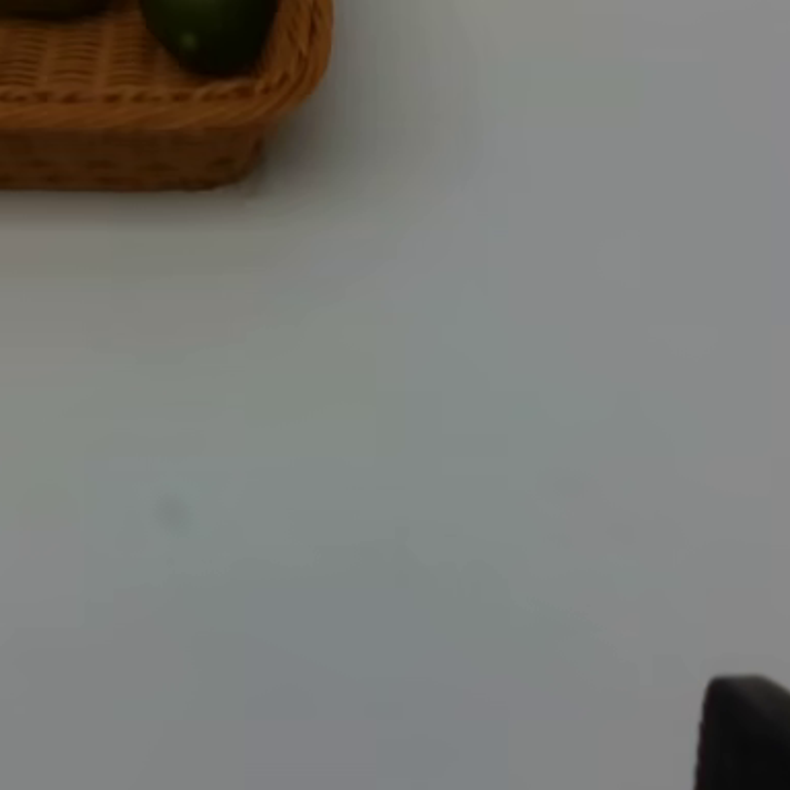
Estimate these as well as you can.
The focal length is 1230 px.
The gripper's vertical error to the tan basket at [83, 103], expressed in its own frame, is 1.1 cm up.
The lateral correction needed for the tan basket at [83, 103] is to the left.
